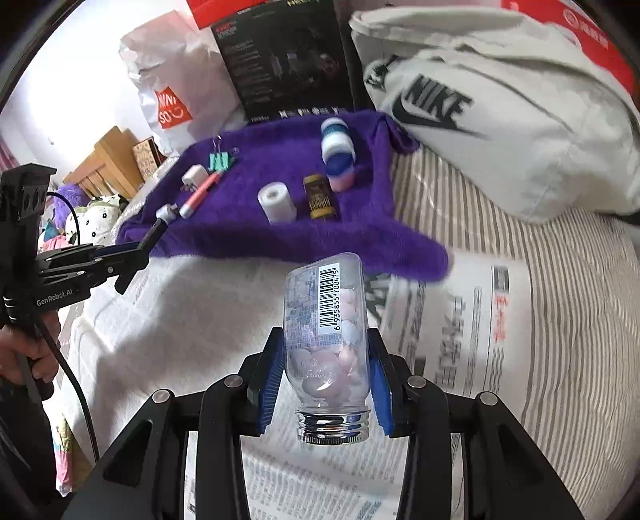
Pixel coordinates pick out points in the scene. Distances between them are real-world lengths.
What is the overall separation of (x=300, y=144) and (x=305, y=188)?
0.114 meters

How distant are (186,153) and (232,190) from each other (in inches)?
6.48

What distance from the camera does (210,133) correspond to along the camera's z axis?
1.231 feet

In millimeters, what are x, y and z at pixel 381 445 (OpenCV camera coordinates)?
(34, 106, 121)

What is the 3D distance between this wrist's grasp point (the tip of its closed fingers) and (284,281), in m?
0.085

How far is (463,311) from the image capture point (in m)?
0.152

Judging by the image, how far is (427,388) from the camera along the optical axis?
72mm

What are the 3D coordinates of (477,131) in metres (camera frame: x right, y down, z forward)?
(0.137, -0.127, 0.164)

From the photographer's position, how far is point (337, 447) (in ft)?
0.409

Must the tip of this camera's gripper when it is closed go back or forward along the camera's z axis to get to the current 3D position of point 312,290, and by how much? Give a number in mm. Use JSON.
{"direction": "back", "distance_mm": 23}

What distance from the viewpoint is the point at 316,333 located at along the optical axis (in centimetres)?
9.9

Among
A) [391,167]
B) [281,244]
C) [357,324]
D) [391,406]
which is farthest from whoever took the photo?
[391,167]

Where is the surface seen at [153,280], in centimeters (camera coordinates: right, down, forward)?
(-20.2, 1.0, 23.9)

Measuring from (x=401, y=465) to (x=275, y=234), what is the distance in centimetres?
18.5

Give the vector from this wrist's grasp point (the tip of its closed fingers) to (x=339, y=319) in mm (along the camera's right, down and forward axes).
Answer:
(5, -18, -32)

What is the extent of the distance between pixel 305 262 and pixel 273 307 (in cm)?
4.5

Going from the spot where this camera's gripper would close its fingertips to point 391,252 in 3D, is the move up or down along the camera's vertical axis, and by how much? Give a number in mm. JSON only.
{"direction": "up", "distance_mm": 50}

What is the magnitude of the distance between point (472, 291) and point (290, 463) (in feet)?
0.554

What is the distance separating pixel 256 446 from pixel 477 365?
15.4cm

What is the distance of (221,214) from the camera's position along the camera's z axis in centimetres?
26.1

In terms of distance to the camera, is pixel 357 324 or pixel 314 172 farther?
pixel 314 172

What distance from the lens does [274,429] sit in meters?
0.138

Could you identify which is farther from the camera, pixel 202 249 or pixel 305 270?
pixel 202 249

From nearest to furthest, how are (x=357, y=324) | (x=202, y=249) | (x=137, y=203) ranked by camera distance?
(x=357, y=324), (x=202, y=249), (x=137, y=203)

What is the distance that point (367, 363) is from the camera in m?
0.096

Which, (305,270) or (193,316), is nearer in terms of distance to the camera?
(305,270)

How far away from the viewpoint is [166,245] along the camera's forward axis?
235 millimetres
